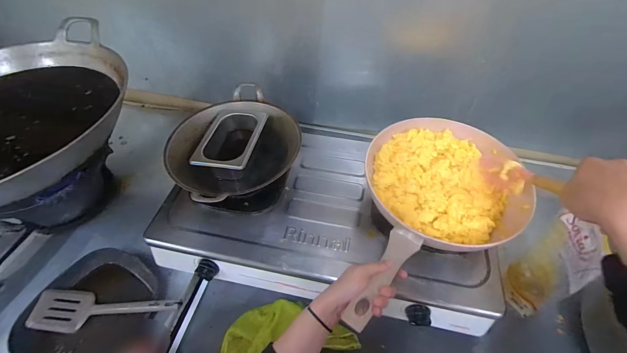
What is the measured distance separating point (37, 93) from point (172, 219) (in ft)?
1.479

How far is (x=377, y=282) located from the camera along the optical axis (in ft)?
1.402

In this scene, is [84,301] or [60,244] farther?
[60,244]

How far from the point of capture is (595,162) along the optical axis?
0.950ft

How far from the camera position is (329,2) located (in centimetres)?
67.3

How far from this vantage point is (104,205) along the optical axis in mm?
768

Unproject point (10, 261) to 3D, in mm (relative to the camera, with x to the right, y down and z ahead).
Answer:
(-622, 174, 621)

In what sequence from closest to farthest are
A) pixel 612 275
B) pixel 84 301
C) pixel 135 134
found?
1. pixel 612 275
2. pixel 84 301
3. pixel 135 134

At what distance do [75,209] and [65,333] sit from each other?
0.888 feet

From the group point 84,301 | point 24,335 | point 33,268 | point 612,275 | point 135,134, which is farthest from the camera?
point 135,134

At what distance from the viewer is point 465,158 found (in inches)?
23.97

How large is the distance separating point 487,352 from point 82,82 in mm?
1108

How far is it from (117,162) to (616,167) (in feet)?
3.460

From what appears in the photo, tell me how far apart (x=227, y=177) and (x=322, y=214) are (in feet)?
0.715

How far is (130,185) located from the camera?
828 mm

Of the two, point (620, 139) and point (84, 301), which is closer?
point (84, 301)

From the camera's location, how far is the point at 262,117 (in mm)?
662

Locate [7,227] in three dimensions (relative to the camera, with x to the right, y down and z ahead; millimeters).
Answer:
(-648, 108, 641)

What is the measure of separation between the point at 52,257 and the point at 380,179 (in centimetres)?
72.6

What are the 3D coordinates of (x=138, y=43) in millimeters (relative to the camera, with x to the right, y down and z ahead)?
(-509, -386, 882)

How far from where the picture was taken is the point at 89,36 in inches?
30.46

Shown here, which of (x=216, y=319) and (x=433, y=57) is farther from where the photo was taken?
(x=433, y=57)

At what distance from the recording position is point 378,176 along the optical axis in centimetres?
61.5
